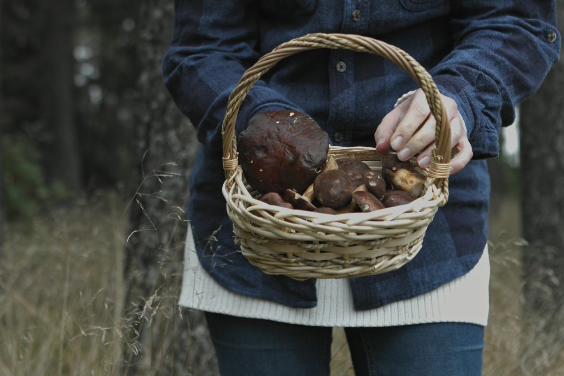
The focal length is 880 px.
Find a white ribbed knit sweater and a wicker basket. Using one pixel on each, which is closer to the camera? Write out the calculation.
White ribbed knit sweater: at (339, 300), depth ≈ 125.4 cm
Wicker basket: at (337, 231), depth ≈ 101.8 cm
Depths: 101.8 < 125.4
Closer: wicker basket
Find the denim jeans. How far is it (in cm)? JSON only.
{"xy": [363, 346], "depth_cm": 128.3}
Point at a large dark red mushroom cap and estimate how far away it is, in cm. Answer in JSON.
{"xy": [282, 150], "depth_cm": 115.0}
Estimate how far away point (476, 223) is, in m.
1.27
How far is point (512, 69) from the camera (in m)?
1.20
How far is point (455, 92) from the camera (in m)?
1.14
